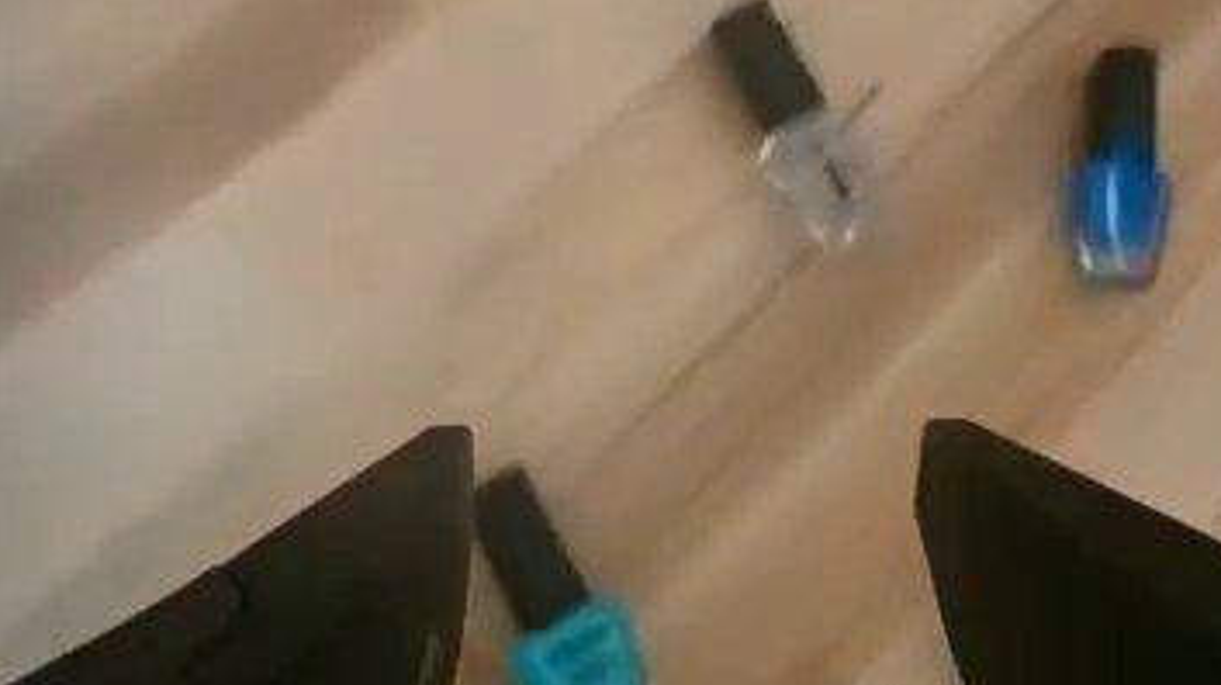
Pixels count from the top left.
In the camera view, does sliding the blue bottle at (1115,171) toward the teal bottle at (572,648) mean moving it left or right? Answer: left
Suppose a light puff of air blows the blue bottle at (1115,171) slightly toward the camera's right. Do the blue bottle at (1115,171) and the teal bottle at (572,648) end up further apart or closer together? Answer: further apart
